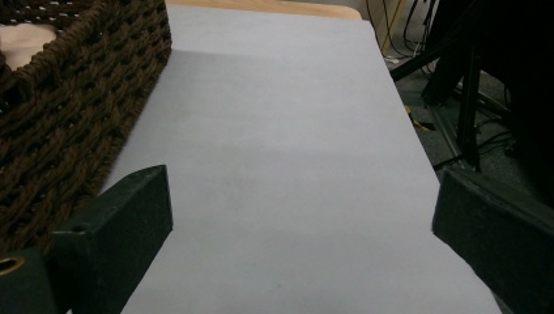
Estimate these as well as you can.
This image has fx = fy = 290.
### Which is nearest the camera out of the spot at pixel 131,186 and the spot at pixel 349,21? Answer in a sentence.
Of the spot at pixel 131,186 and the spot at pixel 349,21, the camera is closer to the spot at pixel 131,186.

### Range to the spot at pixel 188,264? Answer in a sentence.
The spot at pixel 188,264 is at a depth of 152 millimetres.

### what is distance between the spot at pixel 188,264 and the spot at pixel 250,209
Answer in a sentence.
In the real scene, the spot at pixel 188,264 and the spot at pixel 250,209 are separated by 47 millimetres, point to point.

